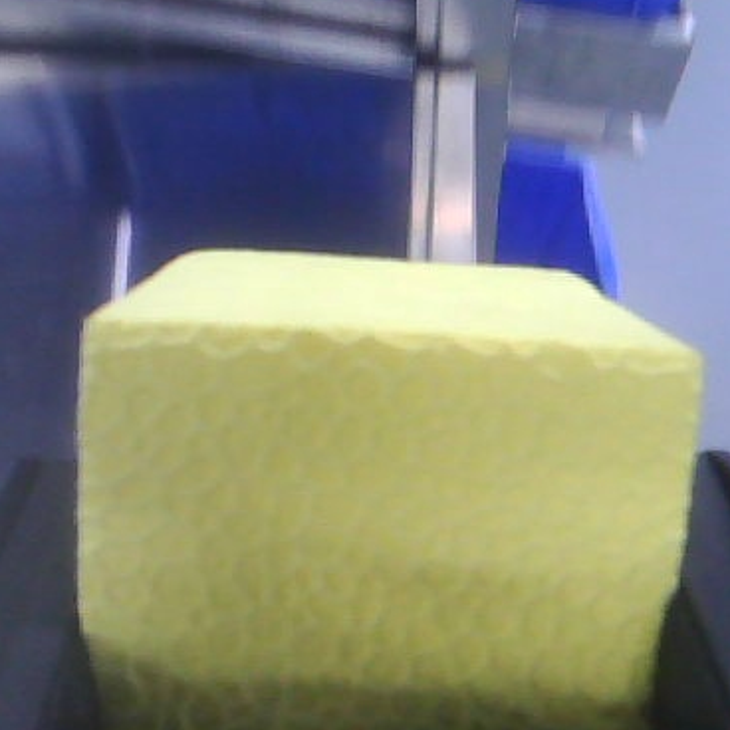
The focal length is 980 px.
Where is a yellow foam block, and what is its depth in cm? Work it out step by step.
Pixel: (375, 488)
Endpoints: (80, 506), (687, 506)
Span in the image = 687 − 80 = 607 px
Actual span ≈ 5.2 cm
Distance from the camera = focal length × actual span ÷ span in the image = 980 × 5.2 ÷ 607 = 8.4 cm
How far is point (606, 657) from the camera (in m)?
0.09
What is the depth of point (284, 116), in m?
0.58
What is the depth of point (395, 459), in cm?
8.3
